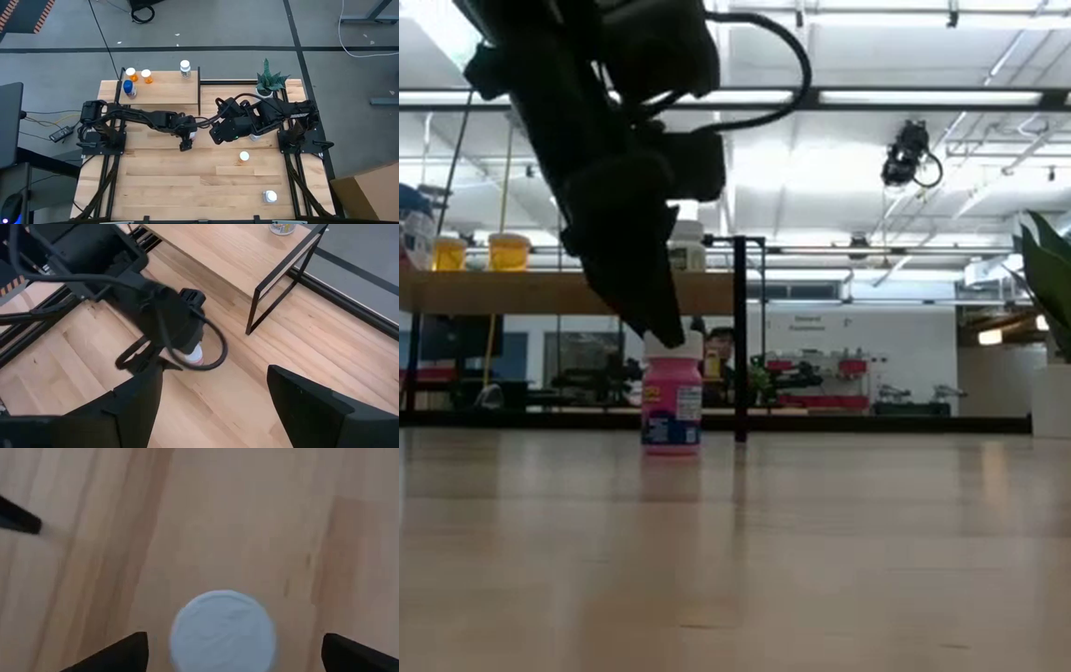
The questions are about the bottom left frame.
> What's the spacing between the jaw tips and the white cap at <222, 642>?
0.014 meters
